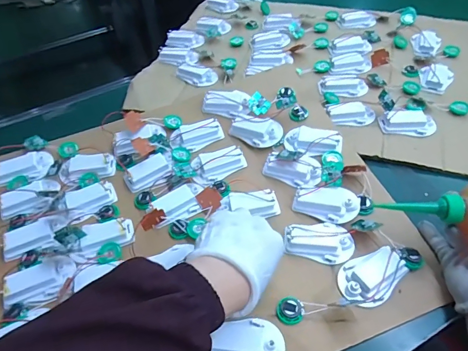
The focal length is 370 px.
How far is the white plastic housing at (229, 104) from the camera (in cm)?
58.9
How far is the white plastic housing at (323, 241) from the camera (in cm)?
44.0
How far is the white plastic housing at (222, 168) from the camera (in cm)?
52.6
